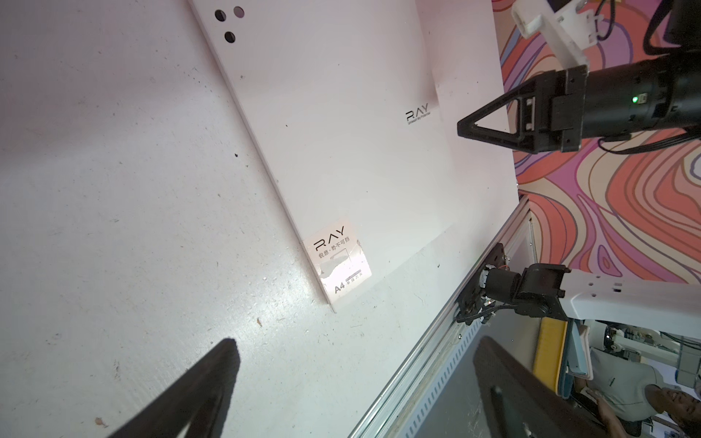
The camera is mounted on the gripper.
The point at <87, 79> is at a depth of 169 millimeters.
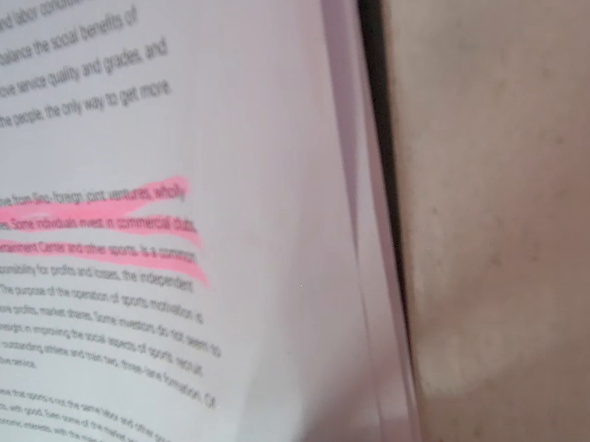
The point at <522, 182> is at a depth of 67 millimeters.
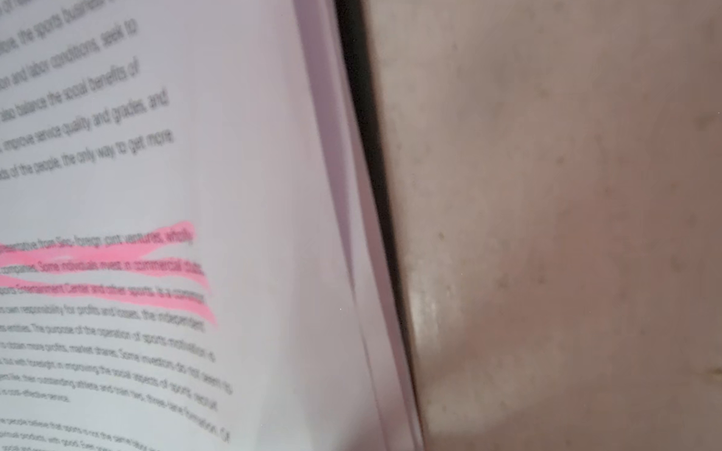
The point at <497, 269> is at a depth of 70 millimeters.
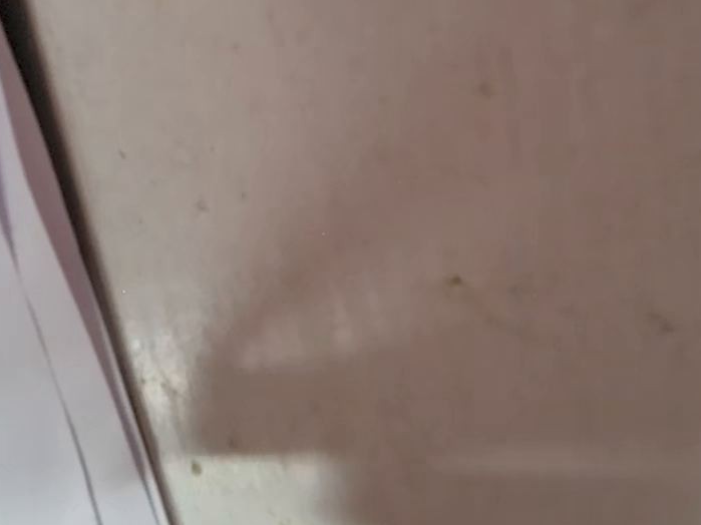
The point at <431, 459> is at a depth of 103 millimeters.
